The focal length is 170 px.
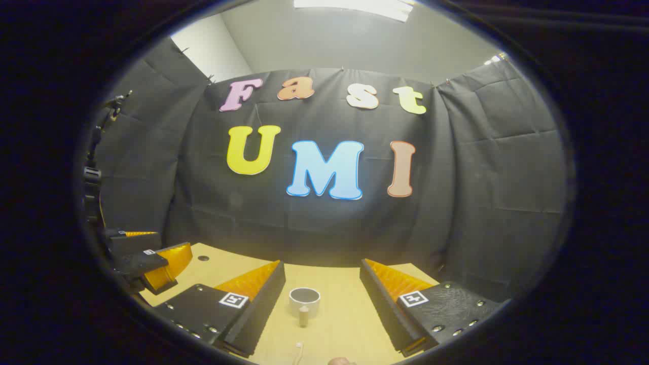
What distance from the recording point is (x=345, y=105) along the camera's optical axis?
750 millimetres

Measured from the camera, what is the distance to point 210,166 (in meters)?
0.779

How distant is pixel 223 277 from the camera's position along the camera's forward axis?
0.446 m

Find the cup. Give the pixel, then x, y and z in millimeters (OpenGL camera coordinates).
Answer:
(304, 299), at (-44, -312, -375)

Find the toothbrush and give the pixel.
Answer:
[300,346]

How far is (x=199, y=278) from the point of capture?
1.251ft

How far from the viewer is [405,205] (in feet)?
2.363

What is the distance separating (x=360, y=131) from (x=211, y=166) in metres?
0.830

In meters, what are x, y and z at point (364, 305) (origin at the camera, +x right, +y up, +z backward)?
(0.135, -0.378, -0.401)

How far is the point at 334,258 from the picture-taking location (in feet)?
2.383

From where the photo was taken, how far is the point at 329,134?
74.8 centimetres

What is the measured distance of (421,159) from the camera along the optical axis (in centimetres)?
71.9

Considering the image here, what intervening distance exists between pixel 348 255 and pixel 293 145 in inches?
25.11

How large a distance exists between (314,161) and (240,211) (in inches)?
17.91

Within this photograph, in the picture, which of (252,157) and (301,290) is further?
(252,157)

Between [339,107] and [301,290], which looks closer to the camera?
[301,290]

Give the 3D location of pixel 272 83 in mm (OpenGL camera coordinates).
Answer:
(-308, 828, -791)

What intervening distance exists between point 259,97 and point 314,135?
482 mm

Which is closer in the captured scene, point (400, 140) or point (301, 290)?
point (301, 290)
